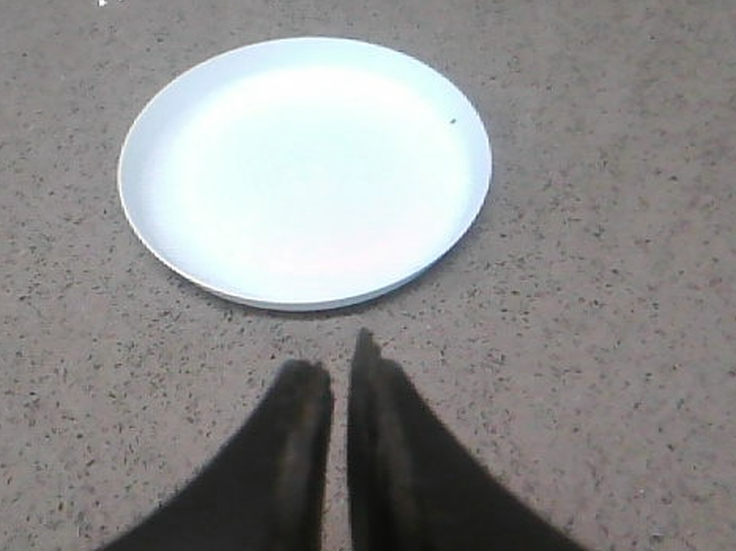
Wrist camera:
the depth at the spot at pixel column 221, row 373? Give it in centimetres. around 33.2 cm
the depth at the spot at pixel column 164, row 440? Give it in centimetres. around 31.3 cm
the depth at the spot at pixel column 705, row 84? Give it in centimetres. around 44.1 cm
the depth at the spot at pixel column 292, row 30? Give it in centimetres. around 47.7 cm
the depth at the spot at pixel column 229, row 107? Give it in centimetres. around 42.7 cm
the depth at the spot at pixel column 549, row 252? Give it in centimetres. around 37.1 cm
Roughly how far is the spot at pixel column 705, row 84 from the spot at pixel column 546, row 44 in the actual scene? Give it in centimetres. around 9.2 cm
